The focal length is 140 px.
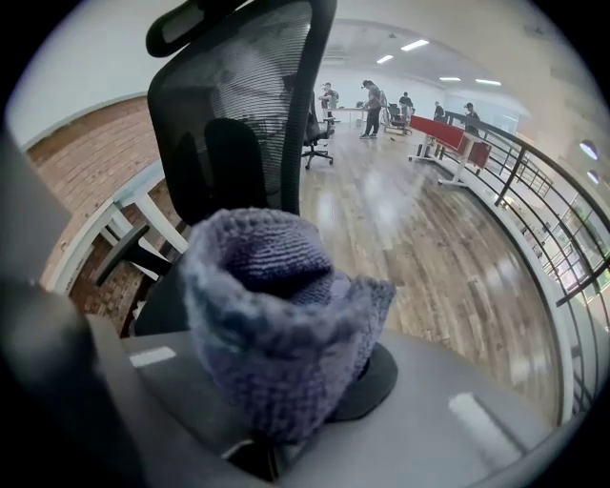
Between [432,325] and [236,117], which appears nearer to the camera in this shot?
[236,117]

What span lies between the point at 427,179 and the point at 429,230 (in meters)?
1.12

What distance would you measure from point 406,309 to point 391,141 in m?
3.83

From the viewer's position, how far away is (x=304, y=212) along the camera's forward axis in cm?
128.2

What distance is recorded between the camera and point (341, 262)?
0.91 meters

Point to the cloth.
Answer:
(276, 325)

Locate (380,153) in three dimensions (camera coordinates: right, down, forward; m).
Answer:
(1.326, -1.601, 2.192)

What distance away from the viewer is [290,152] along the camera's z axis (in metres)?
0.20

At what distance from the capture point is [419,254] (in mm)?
877

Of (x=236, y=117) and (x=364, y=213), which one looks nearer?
(x=236, y=117)

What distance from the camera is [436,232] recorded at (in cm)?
98.4

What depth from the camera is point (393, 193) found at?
136.8 centimetres

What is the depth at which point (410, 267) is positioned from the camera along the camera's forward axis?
0.82 meters

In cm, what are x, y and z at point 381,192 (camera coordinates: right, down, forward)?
(80.3, -54.6, 140.5)

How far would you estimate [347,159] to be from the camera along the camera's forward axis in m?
2.06

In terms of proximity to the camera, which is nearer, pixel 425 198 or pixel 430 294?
pixel 430 294

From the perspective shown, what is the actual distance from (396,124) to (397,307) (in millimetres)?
5152

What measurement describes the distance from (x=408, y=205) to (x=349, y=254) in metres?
0.90
